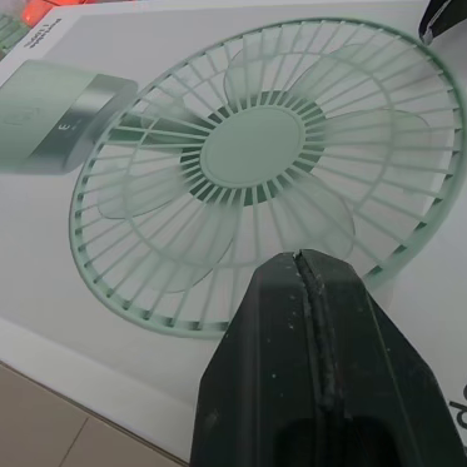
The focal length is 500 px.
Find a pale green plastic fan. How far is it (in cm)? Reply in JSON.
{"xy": [311, 132], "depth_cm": 13.0}
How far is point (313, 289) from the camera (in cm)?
8.8
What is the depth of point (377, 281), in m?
0.10
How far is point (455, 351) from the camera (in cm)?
8.9
